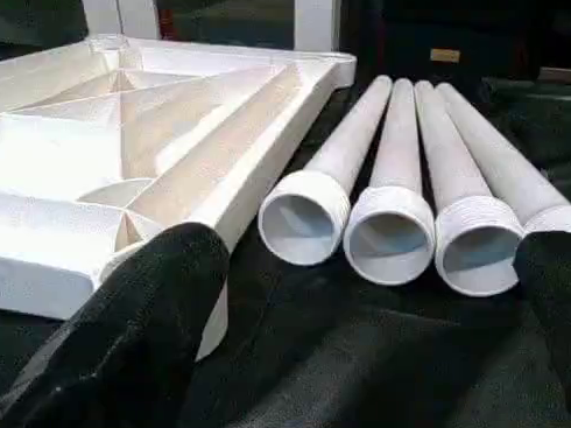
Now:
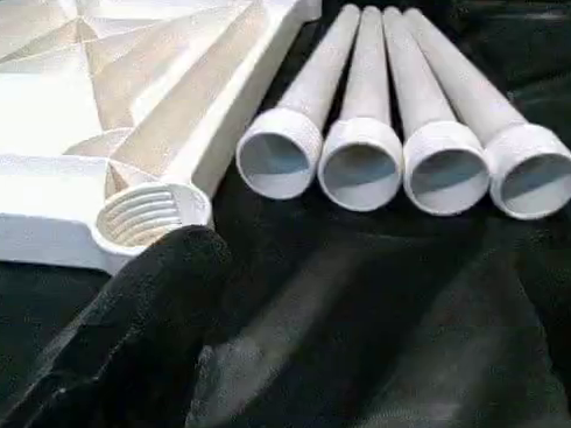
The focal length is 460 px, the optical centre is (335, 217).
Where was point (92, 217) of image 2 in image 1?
[98, 270]
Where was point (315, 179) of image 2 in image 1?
[340, 246]
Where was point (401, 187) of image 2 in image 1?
[432, 262]
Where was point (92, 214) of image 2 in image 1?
[98, 266]
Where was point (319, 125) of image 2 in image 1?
[347, 191]
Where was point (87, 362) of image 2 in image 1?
on the gripper
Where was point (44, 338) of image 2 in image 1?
hidden
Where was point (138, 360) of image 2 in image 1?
on the gripper
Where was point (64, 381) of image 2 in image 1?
on the gripper
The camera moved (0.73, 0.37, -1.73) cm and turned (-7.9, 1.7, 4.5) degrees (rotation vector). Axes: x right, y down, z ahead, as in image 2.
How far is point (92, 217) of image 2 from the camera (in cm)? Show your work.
In image 1: (98, 270)
Lens distortion: small
Without the rotation = (98, 270) rotated by (7.9, -1.7, -4.5) degrees = (85, 226)
Disparity in y = 226 - 217 = 9 px, too small to triangulate
Estimated depth ≈ 21.1 cm
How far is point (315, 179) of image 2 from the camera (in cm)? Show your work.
In image 1: (340, 246)
Lens distortion: small
Without the rotation = (340, 246) rotated by (7.9, -1.7, -4.5) degrees = (326, 183)
Disparity in x = 326 - 315 = 11 px
Pixels from centre = 326 - 335 = -9 px
Depth = (focal length × move right - pixels from centre × move ahead) / disparity = (460 × 0.73 - (-9) × (-1.73)) / 11 = (335.8 - 15.57) / 11 = 320.23 / 11 = 29.1 cm
